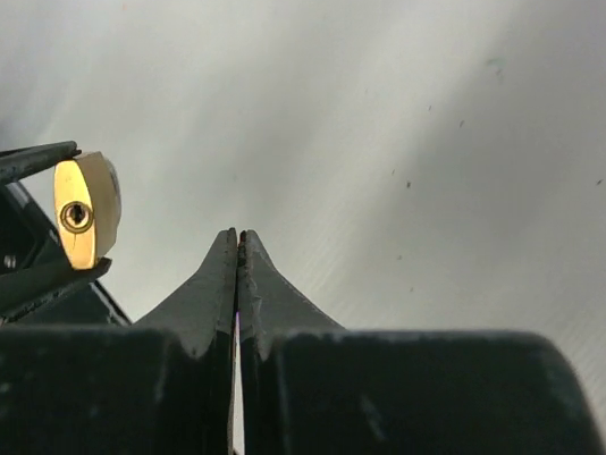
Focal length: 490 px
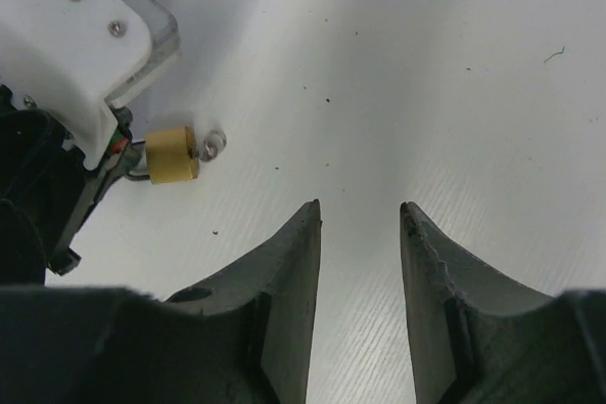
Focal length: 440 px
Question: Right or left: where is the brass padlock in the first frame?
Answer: left

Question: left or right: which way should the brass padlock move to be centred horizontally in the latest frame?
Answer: right

